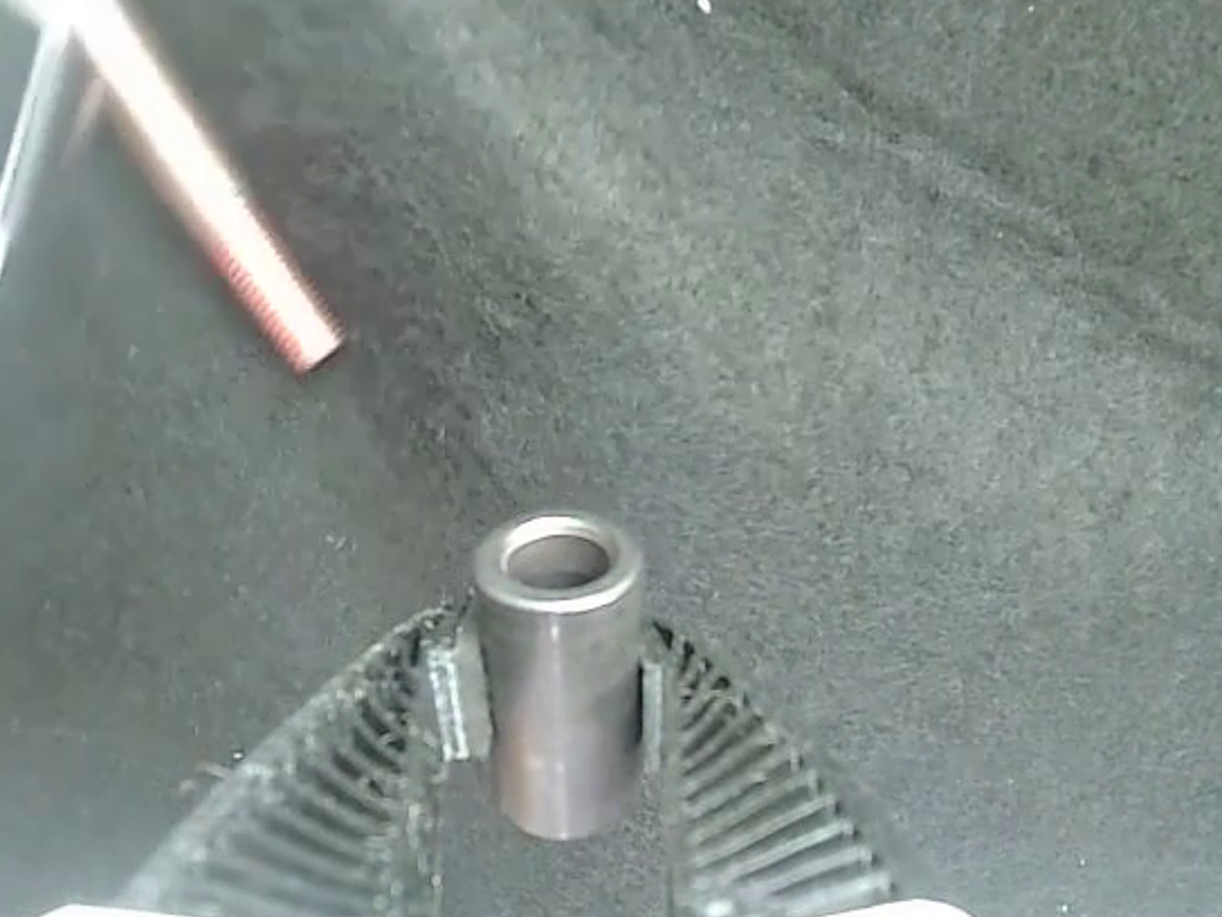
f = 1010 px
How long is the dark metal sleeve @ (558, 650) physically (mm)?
42 mm
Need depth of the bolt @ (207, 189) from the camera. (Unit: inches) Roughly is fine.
7 in
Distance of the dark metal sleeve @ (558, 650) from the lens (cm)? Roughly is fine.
11 cm
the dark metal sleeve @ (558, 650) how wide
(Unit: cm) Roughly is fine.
2 cm
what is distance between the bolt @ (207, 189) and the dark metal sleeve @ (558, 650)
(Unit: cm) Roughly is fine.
12 cm
